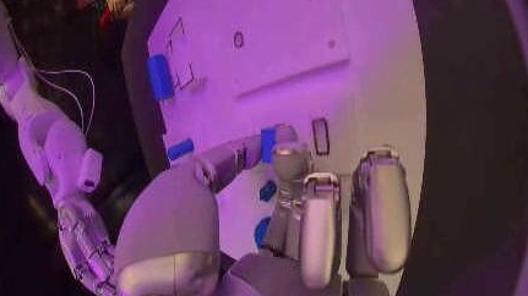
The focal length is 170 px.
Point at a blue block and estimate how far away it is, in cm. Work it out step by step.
Position in the image: (158, 66)
Opposite edges: (155, 55), (164, 98)
Size in the image = √((164 − 155)² + (98 − 55)²) = 44 px
Actual size ≈ 6.1 cm
Depth = focal length × actual size ÷ size in the image = 170 × 6.1 ÷ 44 = 23.6 cm
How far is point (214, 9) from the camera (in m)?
0.15
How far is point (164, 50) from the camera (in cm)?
23.5
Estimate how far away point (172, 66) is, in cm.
22.6
